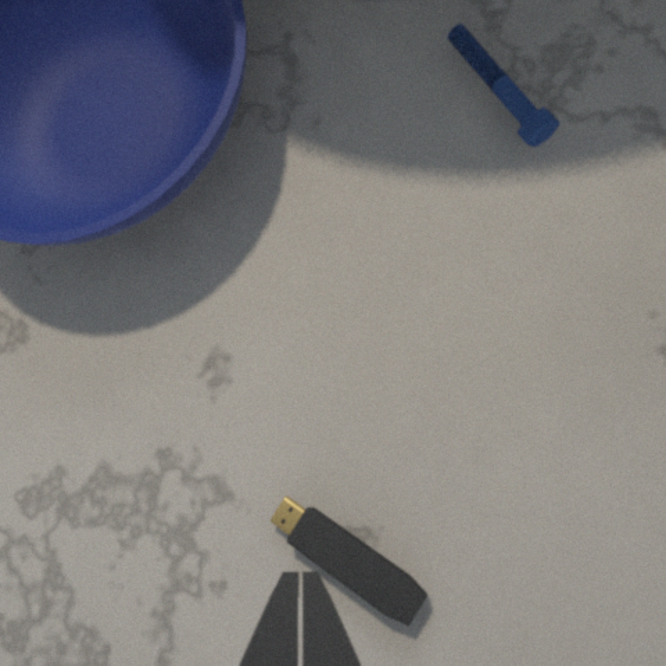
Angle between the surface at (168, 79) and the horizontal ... 0°
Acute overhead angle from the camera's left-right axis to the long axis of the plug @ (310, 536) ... 33°
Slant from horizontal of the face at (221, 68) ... 44°
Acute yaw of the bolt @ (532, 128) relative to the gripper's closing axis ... 59°
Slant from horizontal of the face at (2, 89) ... 42°
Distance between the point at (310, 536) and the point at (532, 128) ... 12.5 cm
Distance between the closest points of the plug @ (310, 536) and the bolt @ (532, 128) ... 11.6 cm
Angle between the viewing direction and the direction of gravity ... 18°
